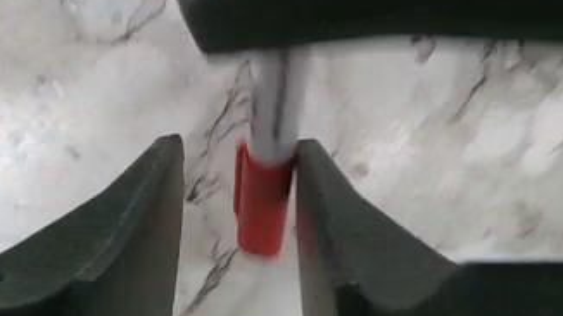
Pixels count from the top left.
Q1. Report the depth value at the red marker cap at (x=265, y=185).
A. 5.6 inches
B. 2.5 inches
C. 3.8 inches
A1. A

